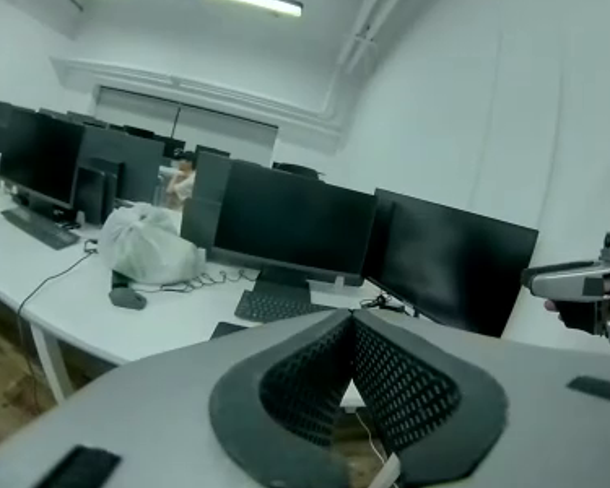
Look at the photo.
What's the distance from my viewpoint to the point at (152,239)?
=> Depth: 76.1 cm.
how far away is the point at (462,142) from the point at (139,64)
=> ~440.8 cm
Estimate depth: the point at (147,111).
=> The point at (147,111) sits about 353.5 cm away.
Could you estimate how far the point at (462,142) is from the camera?
=> Estimated at 85.2 cm.
What's the camera depth reading for the point at (169,270)?
=> The depth is 78.4 cm.
Please report the distance between the lens and the point at (352,49).
=> About 239.9 cm from the camera.
Which one's nearer, the point at (139,64) or the point at (298,272)?
=> Pretty sure it's the point at (298,272).
What's the 3D distance the point at (169,270) to the point at (298,272)?
=> I'd say 46.1 cm.
